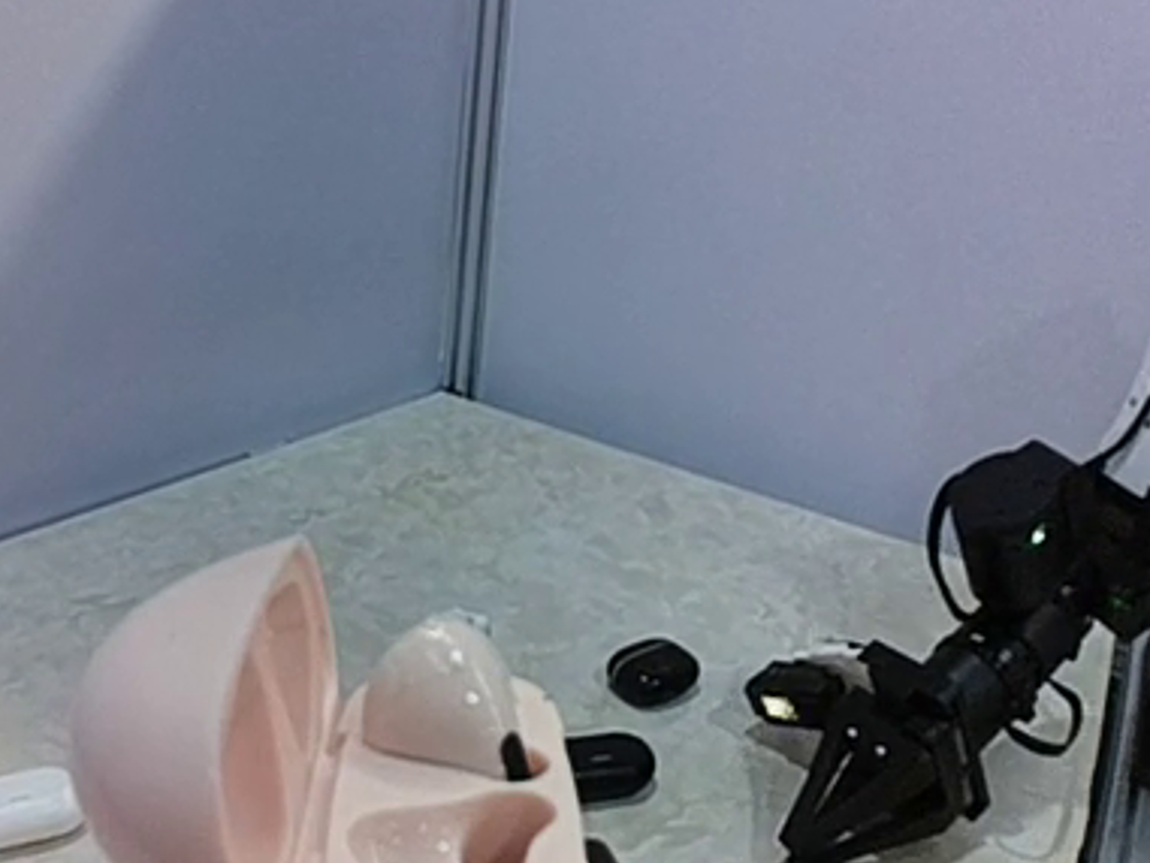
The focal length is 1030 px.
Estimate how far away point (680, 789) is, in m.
0.504
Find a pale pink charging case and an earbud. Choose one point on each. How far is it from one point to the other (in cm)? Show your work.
Pale pink charging case: pixel (239, 798), depth ≈ 6.8 cm
Earbud: pixel (439, 704), depth ≈ 8.3 cm
Difference in the image plane ≈ 1.4 cm
Depth difference = 8.3 - 6.8 = 1.5 cm
Straight-line distance = sqrt(difference in the image plane^2 + depth difference^2) = sqrt(1.4^2 + 1.5^2) = 2.1 cm
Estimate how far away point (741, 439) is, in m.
0.957
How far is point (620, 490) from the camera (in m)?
0.878
